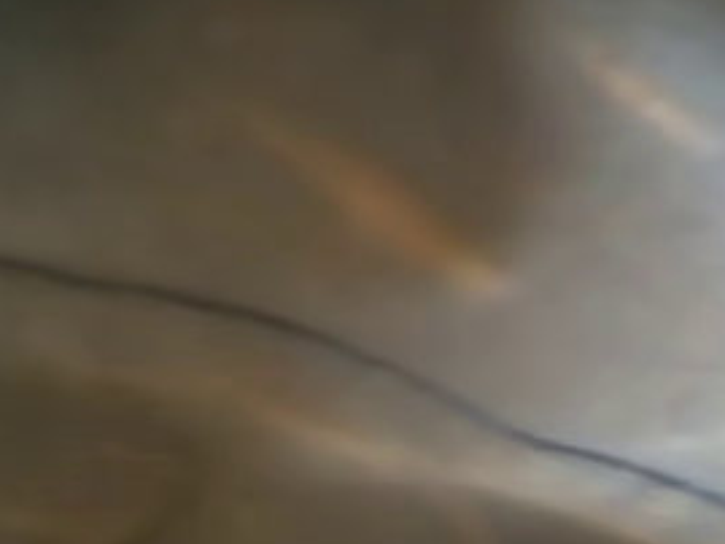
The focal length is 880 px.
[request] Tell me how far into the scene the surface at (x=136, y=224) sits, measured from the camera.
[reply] 75 mm
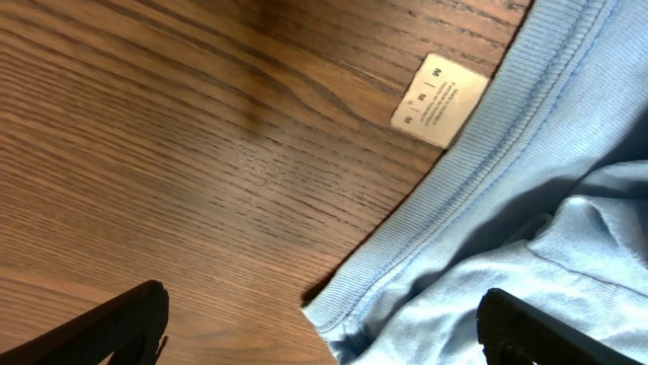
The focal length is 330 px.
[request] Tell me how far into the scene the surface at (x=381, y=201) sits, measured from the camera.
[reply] 133 mm
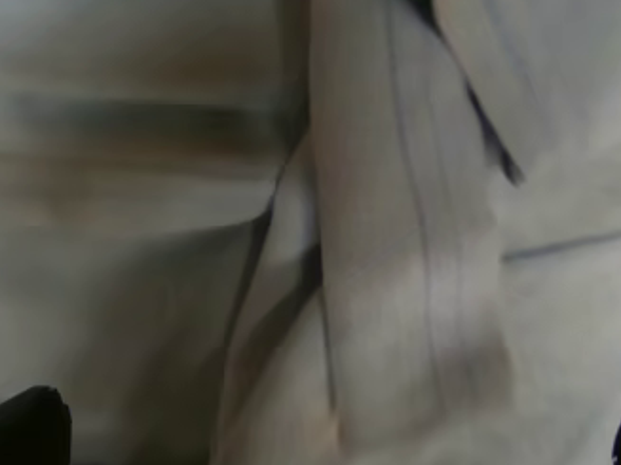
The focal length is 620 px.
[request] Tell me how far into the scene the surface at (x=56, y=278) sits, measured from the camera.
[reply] 146 mm
